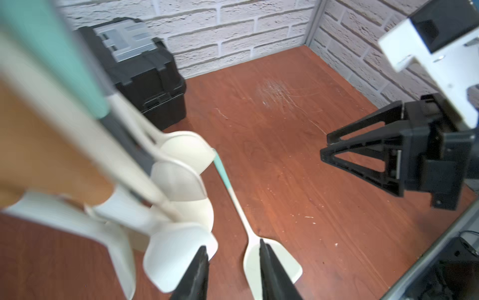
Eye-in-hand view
How far are you from the black toolbox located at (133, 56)? Measure from the fingertips. A rough figure will do. 382 mm
Tell me how to nudge the arm so it's aiming right at the spatula located at (293, 269). A rough figure will do. 114 mm to the right; 250 mm down
How much reach is still needed along the approach axis to get level with the spatula located at (293, 269)? A rough figure will do. 138 mm
